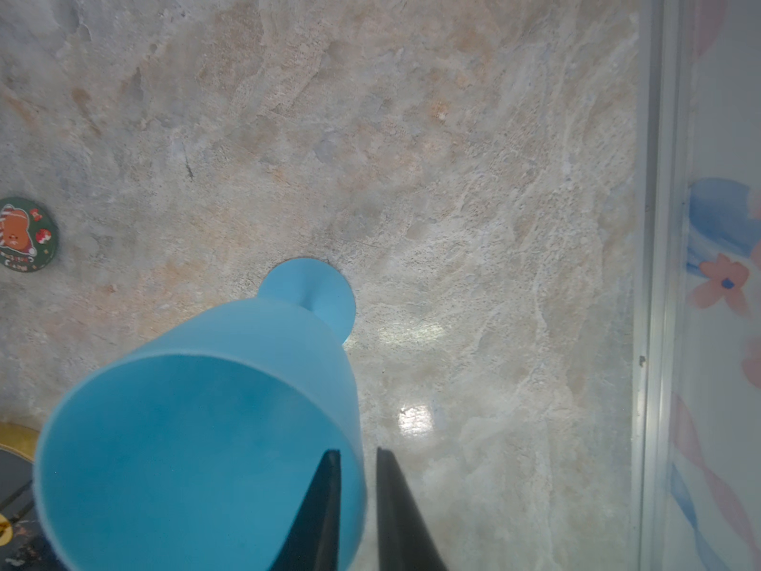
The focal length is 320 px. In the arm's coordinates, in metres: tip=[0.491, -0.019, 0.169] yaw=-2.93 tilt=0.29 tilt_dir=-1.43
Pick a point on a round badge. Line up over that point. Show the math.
Round badge: at (18, 227)
Spot straight below the gripper: (364, 468)
Error right in the image ≈ -0.241 m
Error up in the image ≈ 0.063 m
Image right, in the arm's axes = (cos(yaw), sin(yaw)) = (cos(-2.93), sin(-2.93)) = (-0.978, -0.210)
Image up, in the arm's axes = (-sin(yaw), cos(yaw)) = (0.210, -0.978)
Move = error right * image right + error up * image up = -0.241 * (-0.978, -0.210) + 0.063 * (0.210, -0.978) = (0.249, -0.011) m
Goal = tip + move = (0.491, -0.019) + (0.249, -0.011) = (0.740, -0.030) m
Distance to move = sqrt(0.249^2 + (-0.011)^2) = 0.249 m
Lined up before moving (within 0.02 m)? 0.249 >= 0.02, so no
